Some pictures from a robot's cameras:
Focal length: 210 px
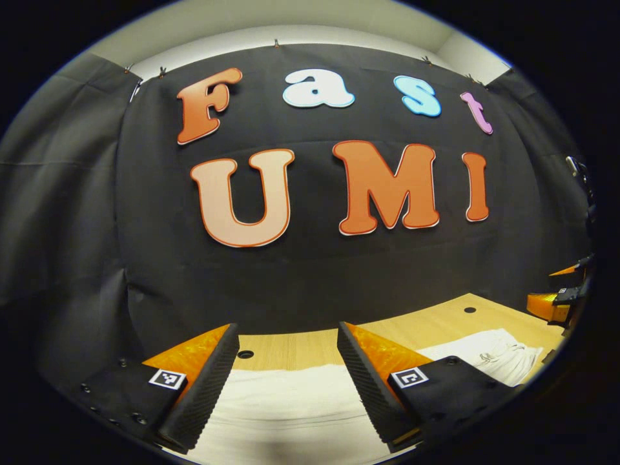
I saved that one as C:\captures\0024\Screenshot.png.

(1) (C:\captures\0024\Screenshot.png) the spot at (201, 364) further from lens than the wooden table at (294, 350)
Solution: No.
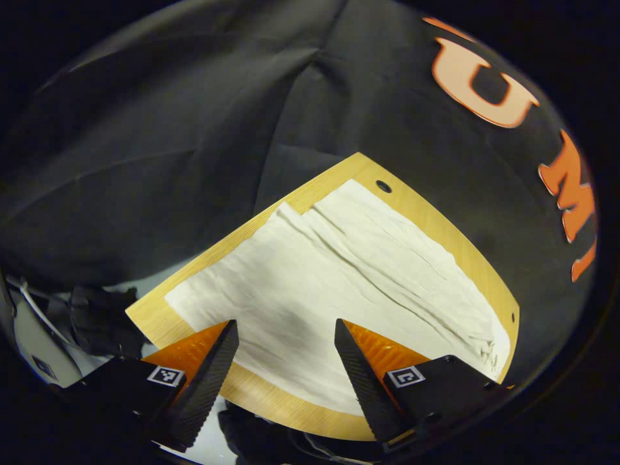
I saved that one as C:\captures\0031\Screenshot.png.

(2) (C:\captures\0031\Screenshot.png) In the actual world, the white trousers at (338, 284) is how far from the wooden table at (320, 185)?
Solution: 9.8 inches.
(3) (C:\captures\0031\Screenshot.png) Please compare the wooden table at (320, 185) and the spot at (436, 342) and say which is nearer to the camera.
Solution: The spot at (436, 342).
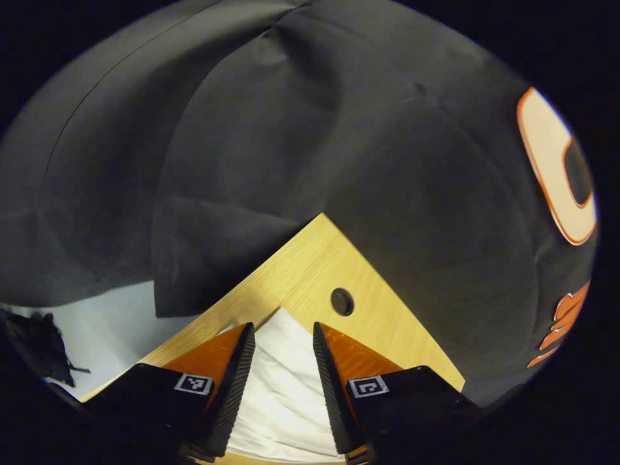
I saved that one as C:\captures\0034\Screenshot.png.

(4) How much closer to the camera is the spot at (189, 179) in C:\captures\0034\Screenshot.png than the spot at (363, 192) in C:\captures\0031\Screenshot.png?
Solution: 7.9 inches.
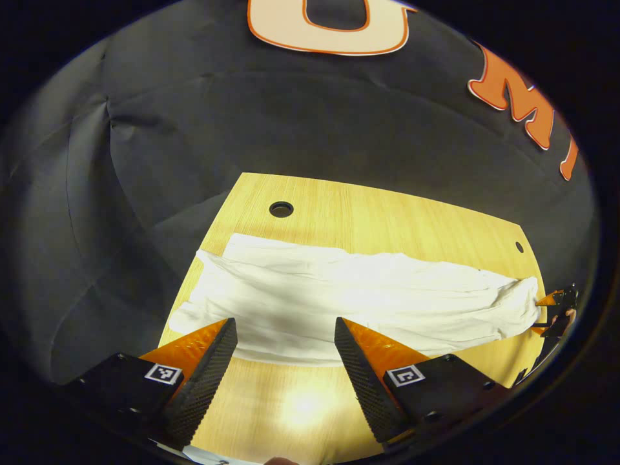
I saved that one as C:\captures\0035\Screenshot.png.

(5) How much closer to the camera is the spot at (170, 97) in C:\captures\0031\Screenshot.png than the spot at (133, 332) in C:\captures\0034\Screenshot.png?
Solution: 10.0 inches.
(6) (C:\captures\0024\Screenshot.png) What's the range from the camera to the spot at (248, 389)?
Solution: 11.3 inches.
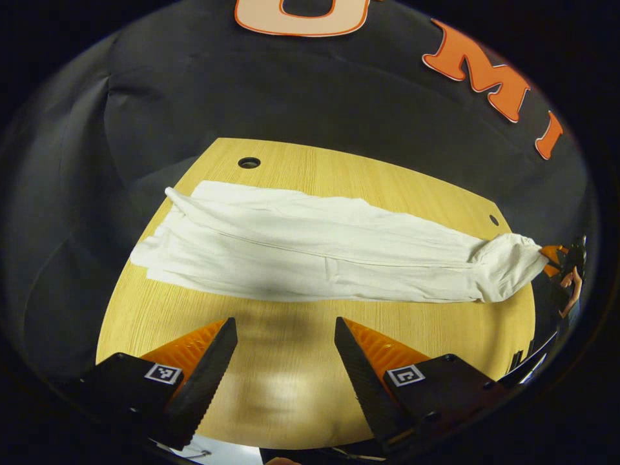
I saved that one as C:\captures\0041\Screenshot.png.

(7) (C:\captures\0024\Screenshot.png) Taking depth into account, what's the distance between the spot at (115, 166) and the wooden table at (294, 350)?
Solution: 35.7 inches.
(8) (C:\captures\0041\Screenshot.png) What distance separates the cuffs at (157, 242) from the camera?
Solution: 11.1 inches.
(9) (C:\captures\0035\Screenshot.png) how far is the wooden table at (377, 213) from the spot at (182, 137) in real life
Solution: 20.6 inches.
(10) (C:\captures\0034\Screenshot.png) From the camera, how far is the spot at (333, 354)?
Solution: 3.8 inches.
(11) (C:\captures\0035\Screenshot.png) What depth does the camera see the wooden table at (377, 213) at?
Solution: 19.4 inches.
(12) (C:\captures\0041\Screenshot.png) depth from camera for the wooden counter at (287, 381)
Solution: 8.0 inches.
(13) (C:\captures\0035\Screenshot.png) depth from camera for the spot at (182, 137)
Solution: 14.8 inches.
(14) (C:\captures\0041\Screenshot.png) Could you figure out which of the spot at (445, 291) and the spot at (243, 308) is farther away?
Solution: The spot at (445, 291).
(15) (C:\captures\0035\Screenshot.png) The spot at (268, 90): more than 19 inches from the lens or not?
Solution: No.
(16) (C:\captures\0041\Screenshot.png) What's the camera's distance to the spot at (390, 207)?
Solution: 18.0 inches.
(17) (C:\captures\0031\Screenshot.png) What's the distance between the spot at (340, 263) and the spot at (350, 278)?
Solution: 1.3 inches.
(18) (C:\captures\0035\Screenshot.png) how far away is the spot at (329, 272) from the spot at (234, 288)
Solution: 6.6 inches.
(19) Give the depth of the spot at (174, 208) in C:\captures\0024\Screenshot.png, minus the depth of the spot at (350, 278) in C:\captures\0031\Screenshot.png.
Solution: 8.2 inches.
